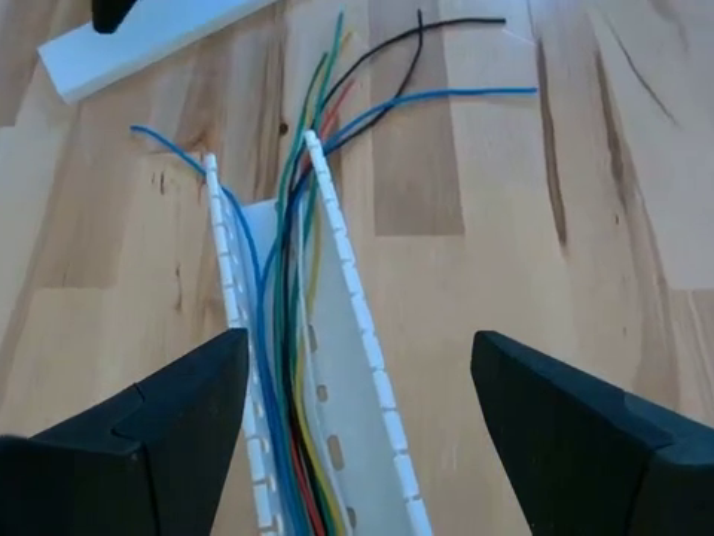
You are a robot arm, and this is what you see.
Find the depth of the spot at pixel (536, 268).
~0.228 meters.
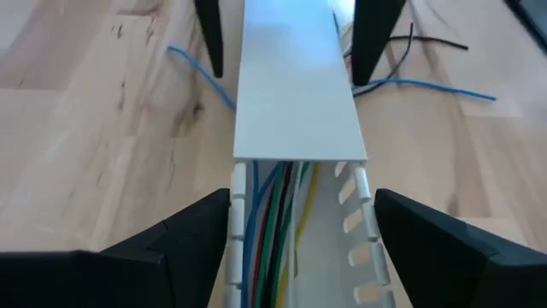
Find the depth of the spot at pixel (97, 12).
~0.215 meters.
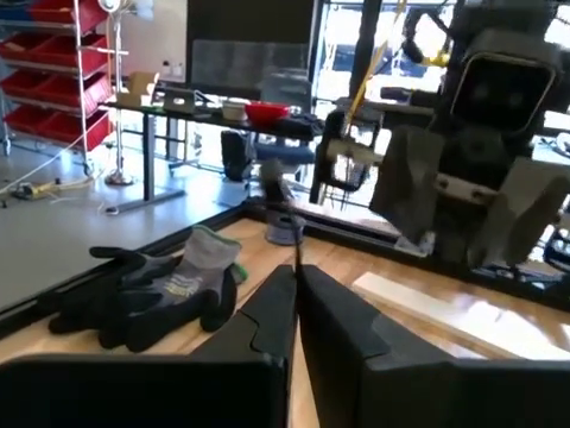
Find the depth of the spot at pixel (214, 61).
~3.405 meters.
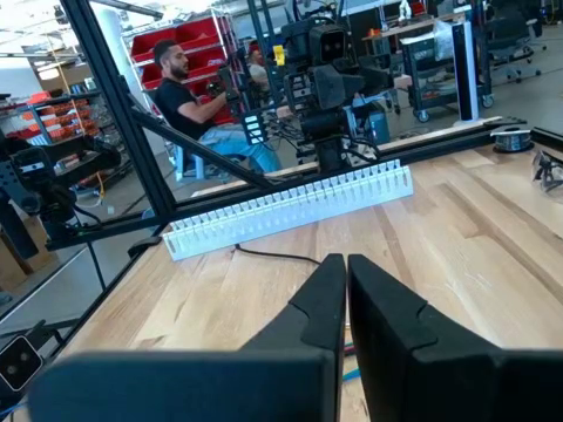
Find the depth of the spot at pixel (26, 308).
~2.549 meters.
